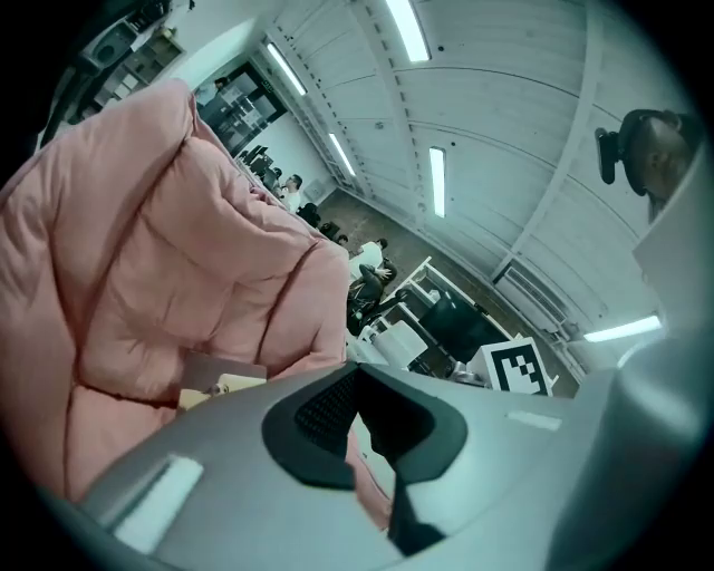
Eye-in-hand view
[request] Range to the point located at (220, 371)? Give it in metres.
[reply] 0.25 meters
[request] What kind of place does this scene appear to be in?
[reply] It appears to be an indoor office or workshop with people in the background.
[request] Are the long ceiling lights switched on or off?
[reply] The long ceiling lights are switched on.
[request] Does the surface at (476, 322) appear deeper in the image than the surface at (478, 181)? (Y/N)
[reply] Y
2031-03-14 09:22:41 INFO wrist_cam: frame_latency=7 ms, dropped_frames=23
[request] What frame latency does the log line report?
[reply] 7 ms
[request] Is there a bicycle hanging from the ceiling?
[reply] No, there is no bicycle hanging from the ceiling.
